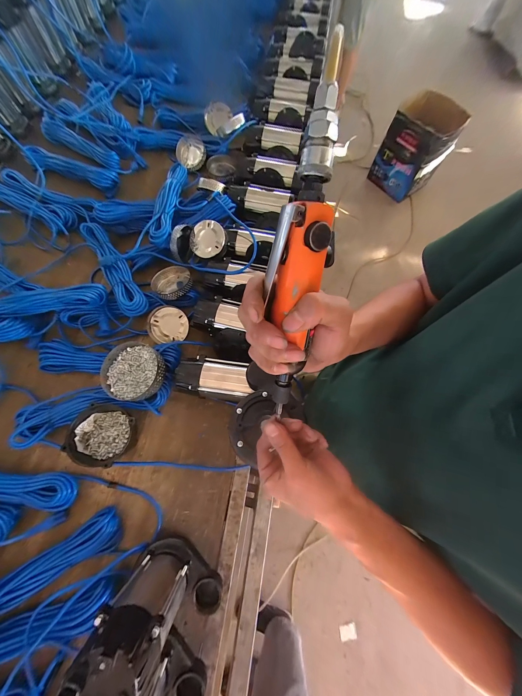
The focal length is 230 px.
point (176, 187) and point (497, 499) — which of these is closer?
point (497, 499)

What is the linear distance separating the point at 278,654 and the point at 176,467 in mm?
931

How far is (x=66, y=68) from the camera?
1.025 meters

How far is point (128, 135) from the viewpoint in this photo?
0.836 m

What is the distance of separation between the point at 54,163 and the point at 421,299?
1177 mm

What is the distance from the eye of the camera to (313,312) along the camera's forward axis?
0.568ft

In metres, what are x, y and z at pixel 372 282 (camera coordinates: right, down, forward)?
(0.917, -0.543, 1.928)

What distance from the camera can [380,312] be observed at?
0.305 metres

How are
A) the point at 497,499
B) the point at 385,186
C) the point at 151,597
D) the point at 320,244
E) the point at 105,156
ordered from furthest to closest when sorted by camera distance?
the point at 385,186 → the point at 105,156 → the point at 151,597 → the point at 497,499 → the point at 320,244

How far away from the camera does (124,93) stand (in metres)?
0.975

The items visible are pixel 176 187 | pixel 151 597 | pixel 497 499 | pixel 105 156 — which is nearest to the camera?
pixel 497 499

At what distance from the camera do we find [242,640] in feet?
1.558

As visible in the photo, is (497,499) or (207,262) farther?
(207,262)

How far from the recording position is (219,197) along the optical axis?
0.689 metres

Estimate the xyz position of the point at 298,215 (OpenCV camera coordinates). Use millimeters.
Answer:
(26, -92, 163)

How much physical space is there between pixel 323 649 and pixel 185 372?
151.5 centimetres

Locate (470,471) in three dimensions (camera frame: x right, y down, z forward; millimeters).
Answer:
(201, 118, 224)

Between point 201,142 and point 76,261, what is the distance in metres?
0.617

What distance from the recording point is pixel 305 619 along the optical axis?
1115mm

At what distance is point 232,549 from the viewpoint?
516 millimetres

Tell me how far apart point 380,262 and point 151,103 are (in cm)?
174.3

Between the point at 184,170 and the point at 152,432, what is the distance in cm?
82.6

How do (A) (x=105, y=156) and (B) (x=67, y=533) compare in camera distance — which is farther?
(A) (x=105, y=156)
